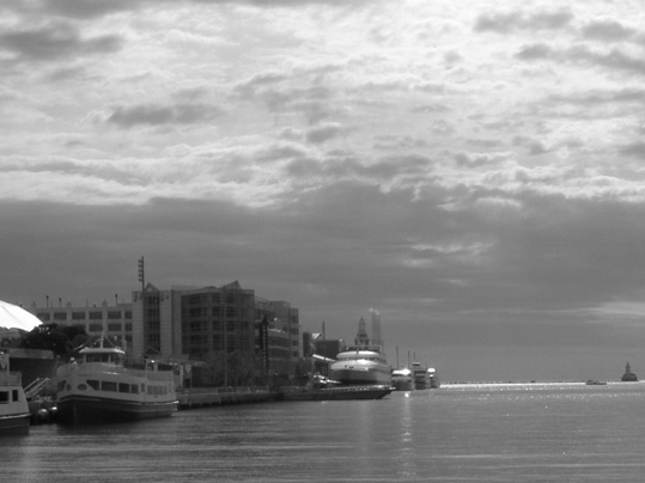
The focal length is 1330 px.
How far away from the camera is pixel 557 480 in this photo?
6216 centimetres

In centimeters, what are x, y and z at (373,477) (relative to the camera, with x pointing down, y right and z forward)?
(1140, 248, 6420)

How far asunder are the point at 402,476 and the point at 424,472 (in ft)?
6.65

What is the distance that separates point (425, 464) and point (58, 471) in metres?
19.4

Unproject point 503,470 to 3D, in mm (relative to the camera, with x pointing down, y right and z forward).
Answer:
(11558, 9110, 67284)

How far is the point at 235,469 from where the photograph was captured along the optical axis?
6955cm

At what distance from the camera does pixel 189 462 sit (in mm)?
74304

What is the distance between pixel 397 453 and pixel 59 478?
23.9 m

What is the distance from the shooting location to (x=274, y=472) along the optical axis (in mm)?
67093

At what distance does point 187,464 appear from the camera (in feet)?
238

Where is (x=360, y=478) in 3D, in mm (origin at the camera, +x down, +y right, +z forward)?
(11361, 1828, 63651)

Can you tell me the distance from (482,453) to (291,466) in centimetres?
1450

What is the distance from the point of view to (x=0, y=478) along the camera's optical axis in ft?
208

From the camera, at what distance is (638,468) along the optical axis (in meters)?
68.6

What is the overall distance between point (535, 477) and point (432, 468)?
23.4ft

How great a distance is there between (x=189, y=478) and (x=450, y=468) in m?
13.9

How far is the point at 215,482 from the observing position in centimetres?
6244

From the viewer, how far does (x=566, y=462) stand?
7263cm
